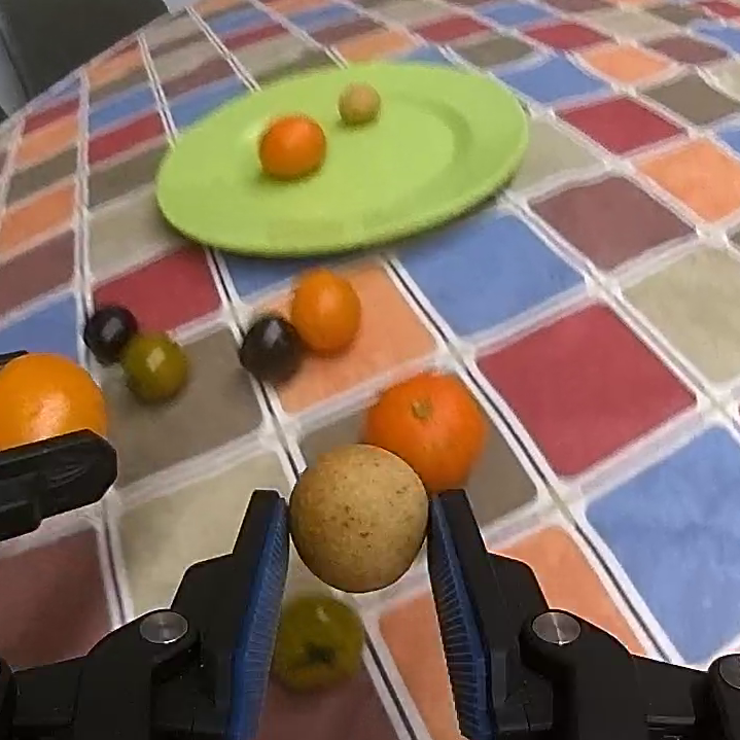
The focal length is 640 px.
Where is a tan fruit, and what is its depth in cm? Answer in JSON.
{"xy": [361, 502], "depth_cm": 11.4}
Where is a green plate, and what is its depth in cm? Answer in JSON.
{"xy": [448, 136], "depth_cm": 36.2}
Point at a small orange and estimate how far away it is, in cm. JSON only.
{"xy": [41, 396], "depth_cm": 13.8}
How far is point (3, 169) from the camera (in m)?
0.49
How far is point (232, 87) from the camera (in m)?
0.50
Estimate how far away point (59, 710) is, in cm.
6.5
